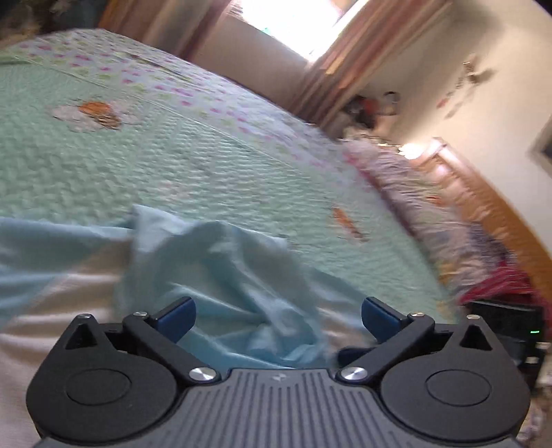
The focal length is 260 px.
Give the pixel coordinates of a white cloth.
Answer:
(59, 310)

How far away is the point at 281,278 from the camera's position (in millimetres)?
290

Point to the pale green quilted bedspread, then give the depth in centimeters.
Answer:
(172, 154), 35.6 centimeters

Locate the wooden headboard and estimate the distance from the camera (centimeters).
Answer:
(496, 206), 106.2 centimeters

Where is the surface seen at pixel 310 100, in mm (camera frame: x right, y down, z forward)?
(275, -1186, 1983)

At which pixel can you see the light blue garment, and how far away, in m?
[221, 275], 0.244 m

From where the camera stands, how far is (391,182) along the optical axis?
112.2cm

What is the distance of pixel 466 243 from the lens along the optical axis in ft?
2.536

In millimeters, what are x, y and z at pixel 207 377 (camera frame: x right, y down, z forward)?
(-19, 38, 60)

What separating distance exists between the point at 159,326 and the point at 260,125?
75.7 centimetres

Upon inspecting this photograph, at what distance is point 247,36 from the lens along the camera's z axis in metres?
1.579

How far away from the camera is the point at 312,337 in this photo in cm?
25.2

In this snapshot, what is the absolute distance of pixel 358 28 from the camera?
1558 mm

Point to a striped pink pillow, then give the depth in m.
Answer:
(424, 206), 0.950 m

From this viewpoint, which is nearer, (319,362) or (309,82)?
(319,362)

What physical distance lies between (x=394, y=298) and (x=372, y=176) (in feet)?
2.933

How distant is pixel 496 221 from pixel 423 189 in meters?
0.555

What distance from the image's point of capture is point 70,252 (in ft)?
0.535

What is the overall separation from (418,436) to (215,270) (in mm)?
227

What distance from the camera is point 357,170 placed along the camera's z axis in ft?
3.906

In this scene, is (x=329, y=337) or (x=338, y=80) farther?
(x=338, y=80)
